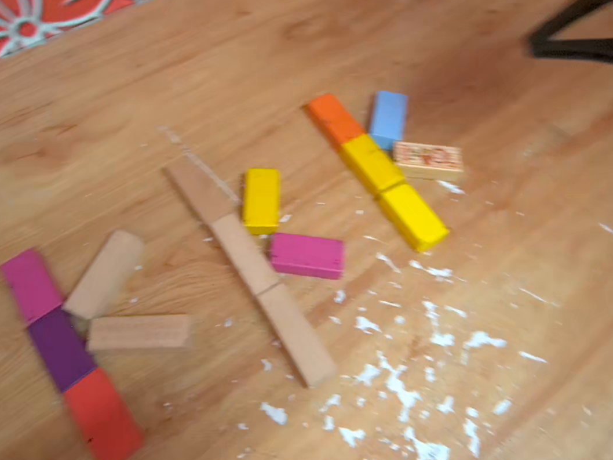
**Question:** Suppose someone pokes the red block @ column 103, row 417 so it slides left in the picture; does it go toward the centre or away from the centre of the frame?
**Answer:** away from the centre

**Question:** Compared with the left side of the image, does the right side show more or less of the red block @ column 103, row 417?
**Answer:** less

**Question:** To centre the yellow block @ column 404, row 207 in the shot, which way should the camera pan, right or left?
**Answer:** right

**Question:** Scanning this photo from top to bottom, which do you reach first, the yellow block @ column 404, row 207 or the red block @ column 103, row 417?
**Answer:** the yellow block

